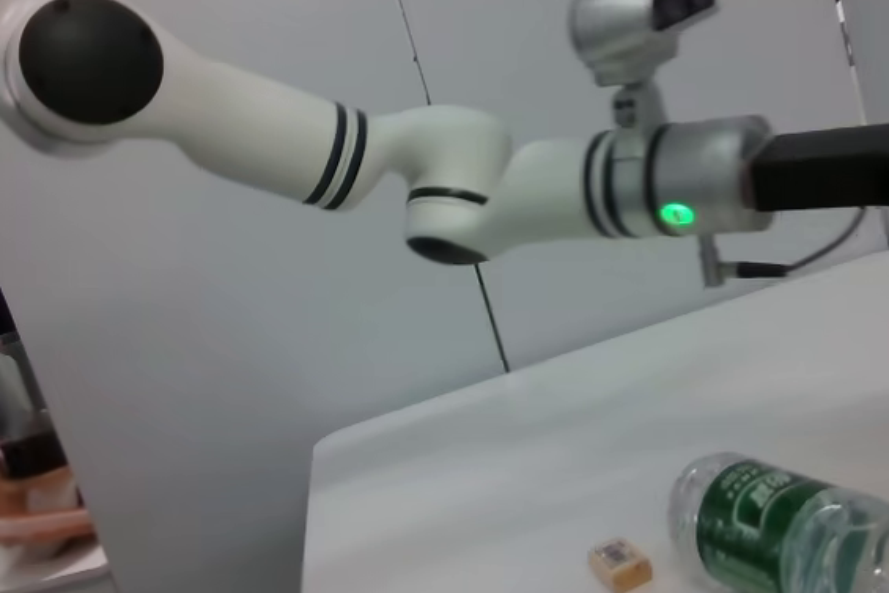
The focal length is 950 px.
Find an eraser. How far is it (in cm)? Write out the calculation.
Position in the image: (622, 567)
Edge pixels: (596, 577), (643, 553)
Span in the image = √((643 - 596)² + (577 - 553)²) = 53 px
True span ≈ 2.7 cm
Depth = focal length · true span / span in the image = 950 · 2.7 / 53 = 48.4 cm
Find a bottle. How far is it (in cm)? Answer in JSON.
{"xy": [818, 541], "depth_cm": 38.4}
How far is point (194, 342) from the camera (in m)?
0.852
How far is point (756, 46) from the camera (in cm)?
90.1
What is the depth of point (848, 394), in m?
0.643
